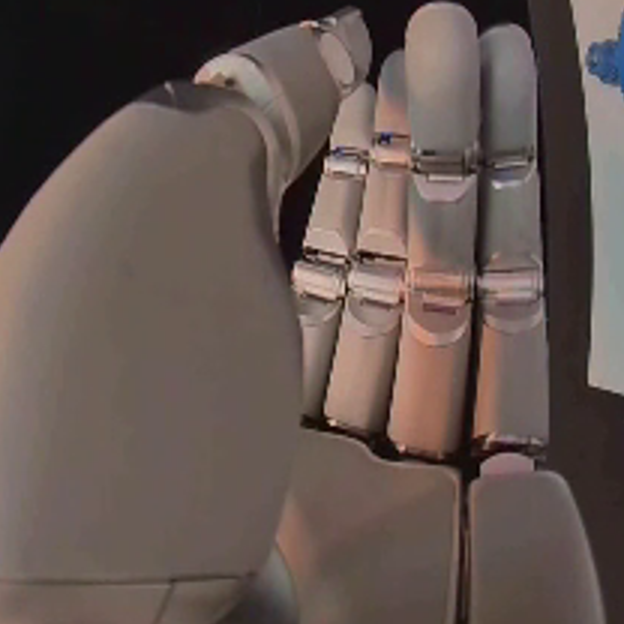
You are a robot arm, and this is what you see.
In terms of distance from the camera, by what margin does the point at column 556, row 307 exceed the point at column 577, row 40? Answer in mm. A rough figure will do. Leave out the unit. 69
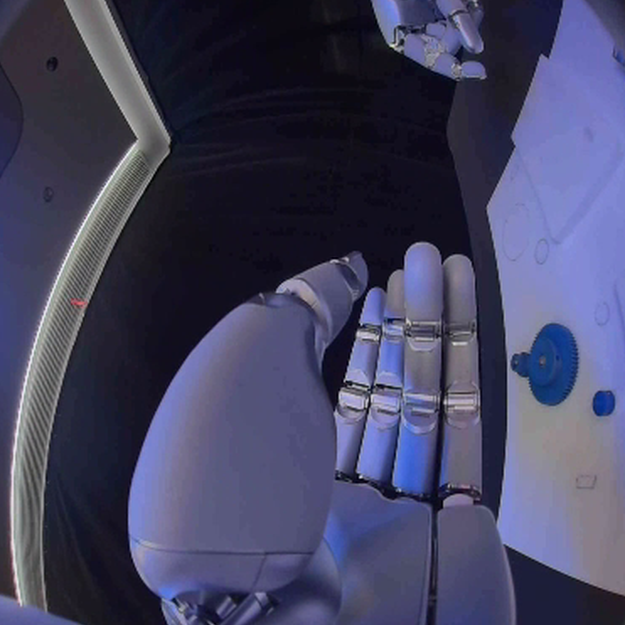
In terms of distance from the camera, by what margin does the point at column 243, row 231 exceed the point at column 487, row 459? Answer in mm. A rough figure will do. Leave out the unit. 653
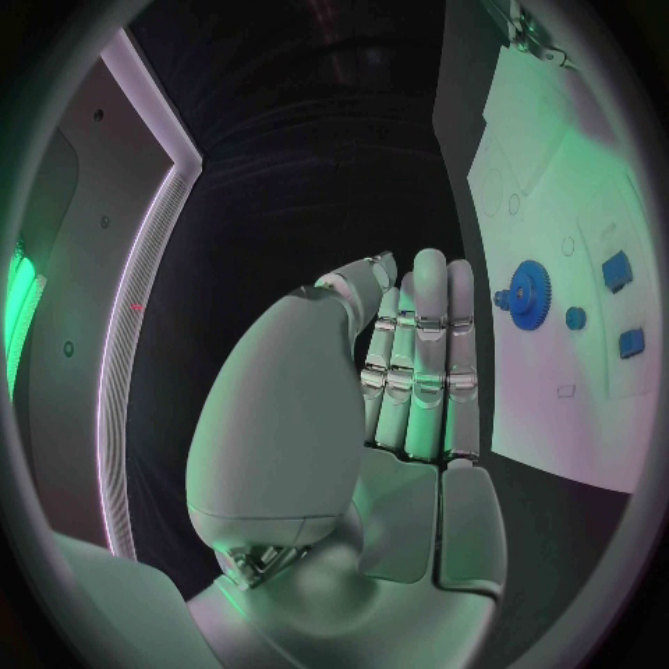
In terms of distance from the camera, by what margin does the point at column 257, row 134 exceed the point at column 489, row 183? Answer in mm. A rough figure will do. Leave out the unit. 776
